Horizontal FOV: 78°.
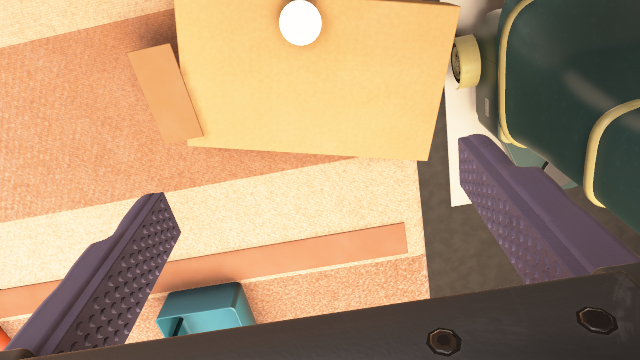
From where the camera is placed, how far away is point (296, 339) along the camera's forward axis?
6.2 cm

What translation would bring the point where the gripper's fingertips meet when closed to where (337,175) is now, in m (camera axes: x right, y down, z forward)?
(0.028, -0.009, 0.414)

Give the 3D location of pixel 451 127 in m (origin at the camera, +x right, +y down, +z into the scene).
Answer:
(0.445, -0.178, 1.349)

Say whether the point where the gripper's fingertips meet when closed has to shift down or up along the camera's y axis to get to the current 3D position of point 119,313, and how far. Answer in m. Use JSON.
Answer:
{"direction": "down", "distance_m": 0.035}

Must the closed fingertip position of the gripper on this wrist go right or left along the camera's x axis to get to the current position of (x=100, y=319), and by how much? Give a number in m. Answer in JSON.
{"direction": "left", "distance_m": 0.055}

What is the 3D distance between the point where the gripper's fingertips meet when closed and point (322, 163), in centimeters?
40.6

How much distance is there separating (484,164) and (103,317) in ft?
0.384

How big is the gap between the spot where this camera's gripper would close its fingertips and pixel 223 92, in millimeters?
341

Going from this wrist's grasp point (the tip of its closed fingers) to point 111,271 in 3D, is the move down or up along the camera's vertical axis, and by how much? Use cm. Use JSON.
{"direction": "down", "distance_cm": 2.3}

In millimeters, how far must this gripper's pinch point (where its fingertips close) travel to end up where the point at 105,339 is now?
81

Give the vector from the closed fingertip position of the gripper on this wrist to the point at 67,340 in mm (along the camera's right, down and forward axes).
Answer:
(-56, 35, -59)

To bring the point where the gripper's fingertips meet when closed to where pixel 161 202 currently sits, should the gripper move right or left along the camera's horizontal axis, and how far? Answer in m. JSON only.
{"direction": "left", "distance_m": 0.056}

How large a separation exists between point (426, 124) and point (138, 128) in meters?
0.374

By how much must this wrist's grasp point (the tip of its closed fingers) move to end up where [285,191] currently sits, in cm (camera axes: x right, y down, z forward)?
(-4.7, 1.4, 42.6)

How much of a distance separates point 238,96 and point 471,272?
4.864ft

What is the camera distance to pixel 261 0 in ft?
1.357

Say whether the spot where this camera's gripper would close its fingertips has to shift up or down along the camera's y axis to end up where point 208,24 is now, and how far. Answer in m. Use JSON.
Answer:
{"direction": "up", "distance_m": 0.168}

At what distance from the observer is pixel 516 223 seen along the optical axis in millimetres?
103

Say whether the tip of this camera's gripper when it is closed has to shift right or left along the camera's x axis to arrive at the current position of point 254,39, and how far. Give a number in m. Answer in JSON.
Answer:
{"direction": "left", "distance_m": 0.068}

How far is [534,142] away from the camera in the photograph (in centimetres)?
95.7
